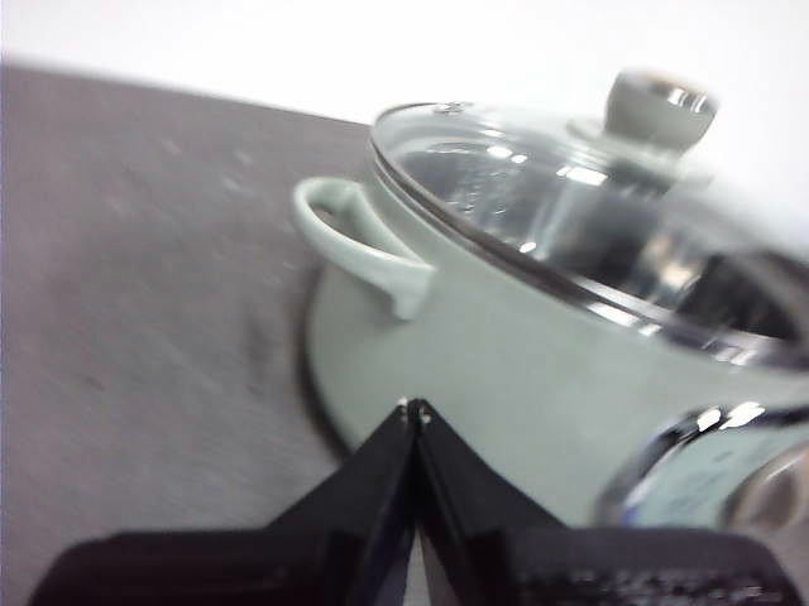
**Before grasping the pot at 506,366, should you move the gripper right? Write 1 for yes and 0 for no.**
1

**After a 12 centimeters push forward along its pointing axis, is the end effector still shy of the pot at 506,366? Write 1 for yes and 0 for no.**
0

